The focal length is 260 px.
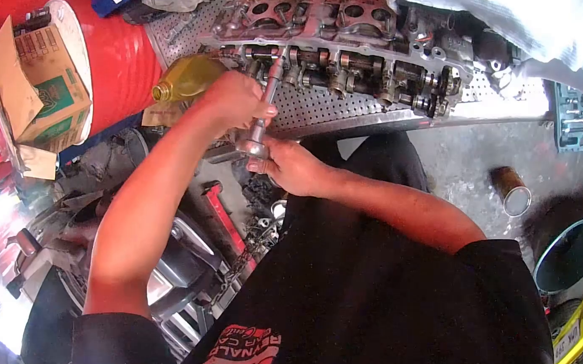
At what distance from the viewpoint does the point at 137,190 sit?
237mm

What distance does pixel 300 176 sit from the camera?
0.37 meters

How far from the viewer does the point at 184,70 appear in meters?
0.49

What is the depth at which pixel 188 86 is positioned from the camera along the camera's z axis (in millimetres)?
503

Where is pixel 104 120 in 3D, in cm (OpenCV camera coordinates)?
(-62.0, -22.4, 68.8)

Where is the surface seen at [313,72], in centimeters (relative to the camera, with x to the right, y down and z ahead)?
(4.7, -21.1, 46.9)

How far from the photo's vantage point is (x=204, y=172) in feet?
5.79

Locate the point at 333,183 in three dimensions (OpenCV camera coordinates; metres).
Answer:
(0.058, 0.002, 0.359)

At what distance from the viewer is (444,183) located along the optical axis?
1166mm

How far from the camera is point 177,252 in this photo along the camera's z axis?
126.1 centimetres

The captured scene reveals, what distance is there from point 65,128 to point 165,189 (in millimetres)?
606

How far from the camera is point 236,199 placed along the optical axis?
174.9cm

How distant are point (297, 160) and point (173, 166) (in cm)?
17.6

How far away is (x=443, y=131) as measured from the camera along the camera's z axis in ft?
3.42
